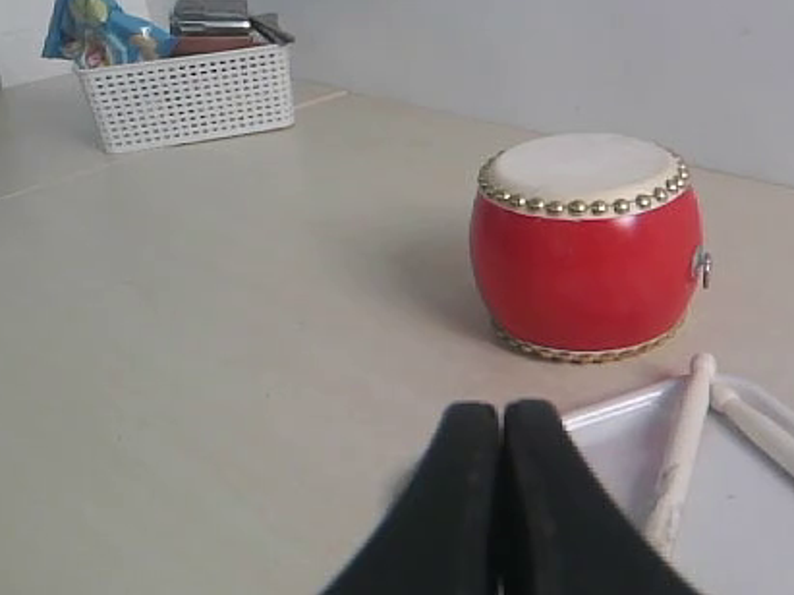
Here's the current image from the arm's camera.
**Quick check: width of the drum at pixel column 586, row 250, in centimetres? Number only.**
13.4

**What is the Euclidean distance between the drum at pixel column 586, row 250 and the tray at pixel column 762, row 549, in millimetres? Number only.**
175

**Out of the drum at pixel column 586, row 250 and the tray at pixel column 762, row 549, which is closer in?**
tray

